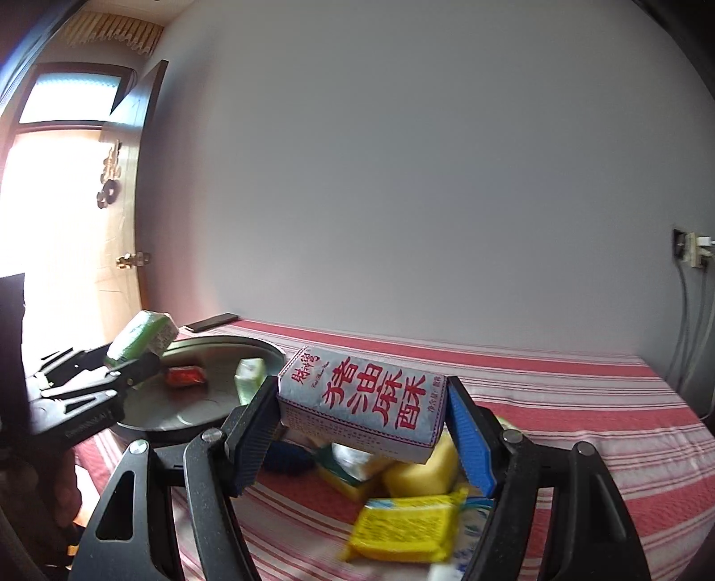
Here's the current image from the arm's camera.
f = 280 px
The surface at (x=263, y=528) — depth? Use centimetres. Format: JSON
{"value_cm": 14.6}
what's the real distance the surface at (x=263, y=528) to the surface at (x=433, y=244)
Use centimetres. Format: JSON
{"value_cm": 51.4}
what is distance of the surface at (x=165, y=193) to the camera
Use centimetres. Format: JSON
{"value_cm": 80.9}
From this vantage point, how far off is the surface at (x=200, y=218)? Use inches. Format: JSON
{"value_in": 29.4}
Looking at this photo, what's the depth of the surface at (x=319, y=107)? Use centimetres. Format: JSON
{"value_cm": 52.6}
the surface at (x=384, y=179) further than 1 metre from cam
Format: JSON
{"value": false}
